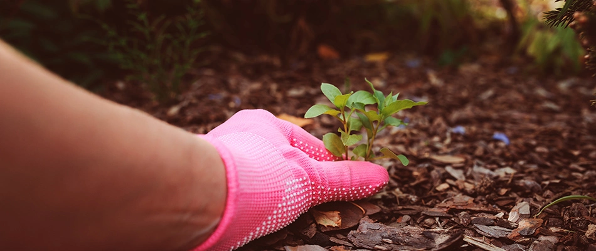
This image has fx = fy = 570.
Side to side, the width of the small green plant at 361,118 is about 0.079 meters.
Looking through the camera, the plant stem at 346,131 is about 0.470 meters away.
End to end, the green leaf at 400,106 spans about 0.035 meters.
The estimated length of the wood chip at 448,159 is 0.034 meters.
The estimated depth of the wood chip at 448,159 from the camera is 0.570 meters.
